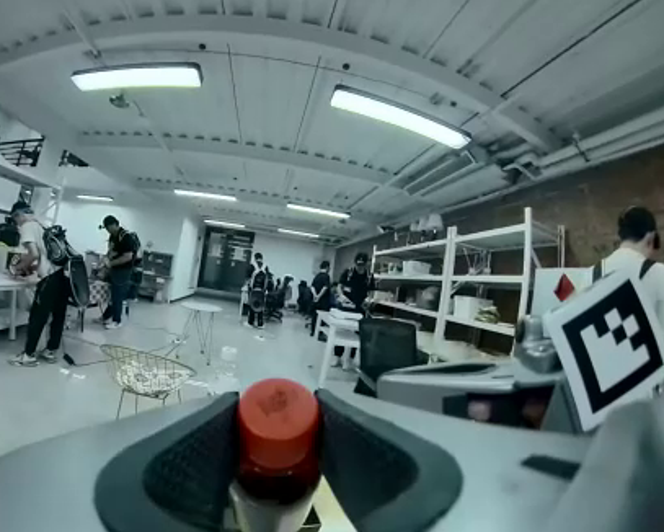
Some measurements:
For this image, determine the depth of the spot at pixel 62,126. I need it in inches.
Around 76.6 inches.
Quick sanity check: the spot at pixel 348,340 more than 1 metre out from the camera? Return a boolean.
True
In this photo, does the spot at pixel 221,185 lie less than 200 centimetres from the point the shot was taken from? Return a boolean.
False
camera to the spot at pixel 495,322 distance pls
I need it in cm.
I'd say 220.9 centimetres.
